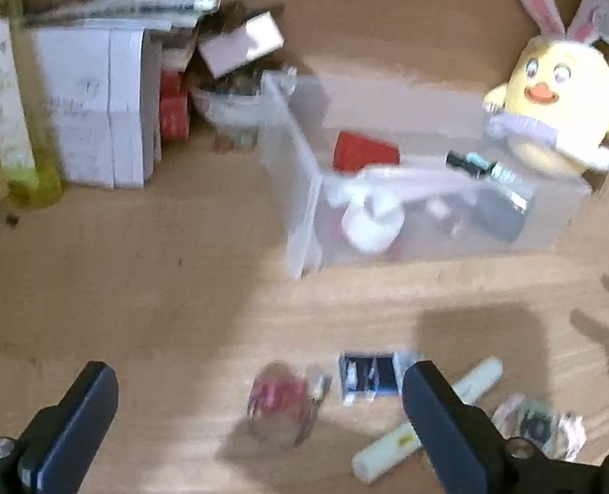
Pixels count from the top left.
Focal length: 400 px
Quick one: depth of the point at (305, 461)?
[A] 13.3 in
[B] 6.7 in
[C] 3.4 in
[B]
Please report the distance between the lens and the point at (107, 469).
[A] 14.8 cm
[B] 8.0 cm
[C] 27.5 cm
[A]
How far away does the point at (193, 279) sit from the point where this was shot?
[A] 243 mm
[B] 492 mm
[A]
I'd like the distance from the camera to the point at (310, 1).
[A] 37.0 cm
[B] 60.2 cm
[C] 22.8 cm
[A]
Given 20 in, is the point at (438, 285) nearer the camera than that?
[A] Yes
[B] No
[A]
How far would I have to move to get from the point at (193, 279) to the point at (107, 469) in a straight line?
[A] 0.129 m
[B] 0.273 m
[A]
